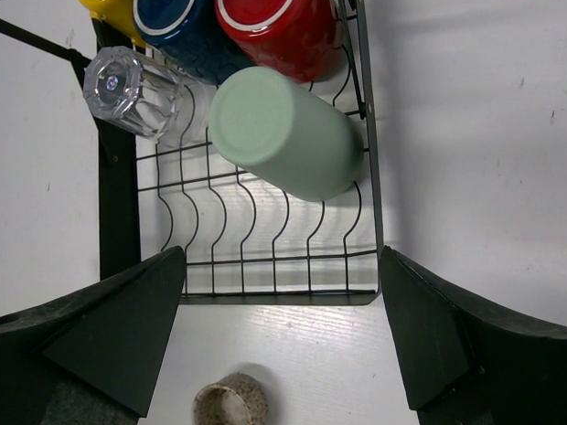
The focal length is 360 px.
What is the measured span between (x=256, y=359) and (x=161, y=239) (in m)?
0.177

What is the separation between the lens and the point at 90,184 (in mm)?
495

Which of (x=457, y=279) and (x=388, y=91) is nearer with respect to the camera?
(x=457, y=279)

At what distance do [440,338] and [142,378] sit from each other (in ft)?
0.288

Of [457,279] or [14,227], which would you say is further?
[14,227]

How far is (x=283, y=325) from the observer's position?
1.208ft

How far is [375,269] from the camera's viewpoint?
0.325 metres

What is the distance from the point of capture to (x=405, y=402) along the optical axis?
31.6cm

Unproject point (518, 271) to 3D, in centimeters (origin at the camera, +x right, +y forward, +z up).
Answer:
(19.1, 28.4, -4.8)

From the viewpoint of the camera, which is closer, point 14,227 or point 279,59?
point 279,59

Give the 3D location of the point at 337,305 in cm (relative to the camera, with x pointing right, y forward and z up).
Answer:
(4.9, 32.5, -8.4)

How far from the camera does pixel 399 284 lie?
0.121 meters

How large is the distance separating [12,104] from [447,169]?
64.6 centimetres

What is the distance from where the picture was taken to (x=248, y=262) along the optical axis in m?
0.379

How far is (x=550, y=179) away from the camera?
0.277 m

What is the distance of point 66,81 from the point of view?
1.720 ft

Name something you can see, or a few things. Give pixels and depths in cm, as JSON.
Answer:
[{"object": "green tumbler", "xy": [286, 131], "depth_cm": 20.4}]

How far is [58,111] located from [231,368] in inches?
17.27
